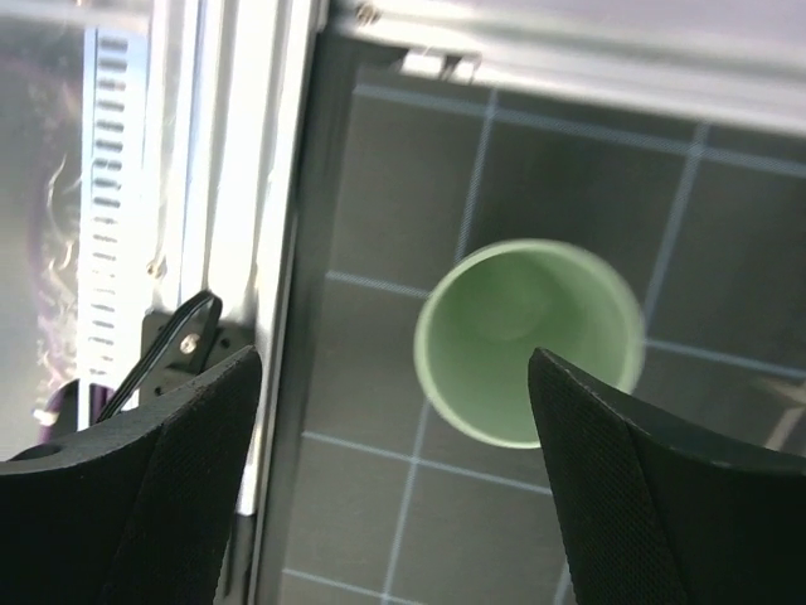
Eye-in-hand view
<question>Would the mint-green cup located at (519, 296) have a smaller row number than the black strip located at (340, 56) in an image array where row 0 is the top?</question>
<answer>no</answer>
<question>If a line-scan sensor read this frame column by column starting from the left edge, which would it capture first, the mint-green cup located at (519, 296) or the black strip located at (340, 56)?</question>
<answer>the black strip</answer>
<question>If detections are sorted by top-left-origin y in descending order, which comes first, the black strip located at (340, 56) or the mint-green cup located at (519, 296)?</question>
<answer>the mint-green cup</answer>
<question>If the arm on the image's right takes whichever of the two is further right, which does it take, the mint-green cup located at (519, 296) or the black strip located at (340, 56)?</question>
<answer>the mint-green cup</answer>
